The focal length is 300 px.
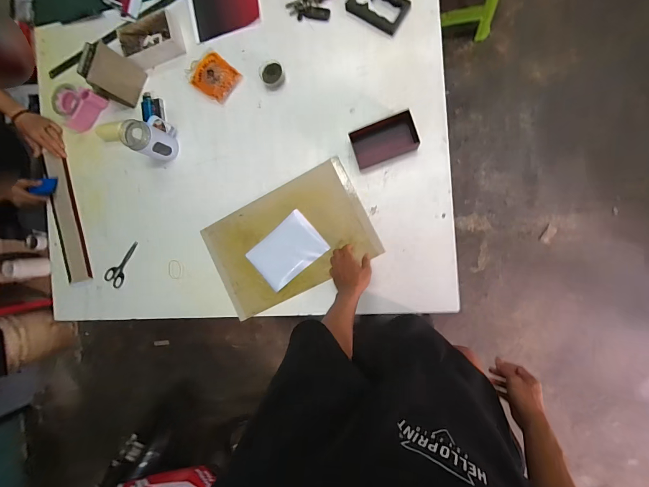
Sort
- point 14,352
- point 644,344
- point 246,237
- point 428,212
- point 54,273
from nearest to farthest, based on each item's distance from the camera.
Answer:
point 428,212
point 246,237
point 54,273
point 644,344
point 14,352

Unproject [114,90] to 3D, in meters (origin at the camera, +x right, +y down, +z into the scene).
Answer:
(-0.568, -0.415, 0.814)

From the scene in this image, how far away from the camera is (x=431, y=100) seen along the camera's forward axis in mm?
751

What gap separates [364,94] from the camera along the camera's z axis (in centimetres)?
79.2

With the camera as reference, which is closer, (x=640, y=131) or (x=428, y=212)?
(x=428, y=212)

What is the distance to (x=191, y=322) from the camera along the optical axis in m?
1.808

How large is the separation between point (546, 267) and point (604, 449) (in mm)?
841

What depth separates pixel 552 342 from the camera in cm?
133.2

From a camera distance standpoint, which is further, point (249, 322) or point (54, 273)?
point (249, 322)

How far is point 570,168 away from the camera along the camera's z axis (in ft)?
4.396

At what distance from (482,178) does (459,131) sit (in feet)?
0.800

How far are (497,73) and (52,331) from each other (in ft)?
8.464

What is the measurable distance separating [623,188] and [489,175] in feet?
1.859

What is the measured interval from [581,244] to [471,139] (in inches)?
25.82

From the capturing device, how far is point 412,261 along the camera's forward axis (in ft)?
2.527

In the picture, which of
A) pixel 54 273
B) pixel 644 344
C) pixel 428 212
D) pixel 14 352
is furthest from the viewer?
pixel 14 352

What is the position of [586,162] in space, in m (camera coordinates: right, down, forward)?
(1.154, -0.355, 1.324)

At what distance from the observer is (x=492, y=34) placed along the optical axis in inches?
54.45

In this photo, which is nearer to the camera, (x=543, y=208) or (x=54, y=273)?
(x=54, y=273)

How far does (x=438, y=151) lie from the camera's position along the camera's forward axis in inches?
29.71

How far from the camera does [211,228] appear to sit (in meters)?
0.872

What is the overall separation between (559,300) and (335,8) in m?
1.439

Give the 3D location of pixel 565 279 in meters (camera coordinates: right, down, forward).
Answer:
(1.063, 0.160, 1.326)
